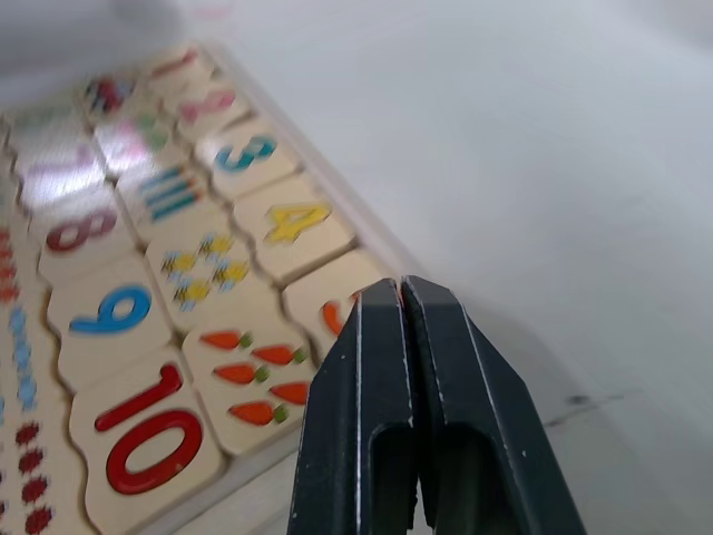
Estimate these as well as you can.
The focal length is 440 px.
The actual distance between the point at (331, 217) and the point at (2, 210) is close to 111 mm.
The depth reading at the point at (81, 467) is 93 mm.
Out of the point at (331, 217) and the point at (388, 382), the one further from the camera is the point at (331, 217).
